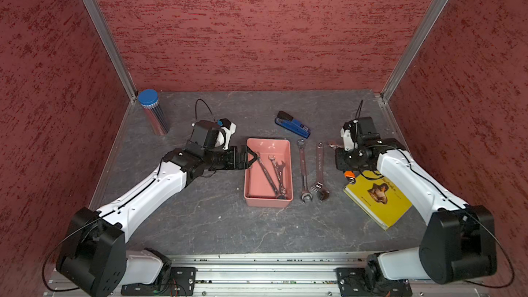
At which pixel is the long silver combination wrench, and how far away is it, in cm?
(304, 192), 95.0 cm
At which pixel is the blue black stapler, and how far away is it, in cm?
(283, 119), 110.7 cm
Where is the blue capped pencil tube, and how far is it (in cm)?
(149, 99), 93.5 cm
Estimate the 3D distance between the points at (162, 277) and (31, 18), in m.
0.738
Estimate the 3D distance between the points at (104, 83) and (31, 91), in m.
0.363
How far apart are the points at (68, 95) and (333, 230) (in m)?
0.941
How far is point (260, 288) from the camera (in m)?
0.746
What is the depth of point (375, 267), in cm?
67.0
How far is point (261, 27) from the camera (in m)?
1.000
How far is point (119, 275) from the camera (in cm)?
45.1
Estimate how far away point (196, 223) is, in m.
0.861
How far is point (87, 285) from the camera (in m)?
0.415
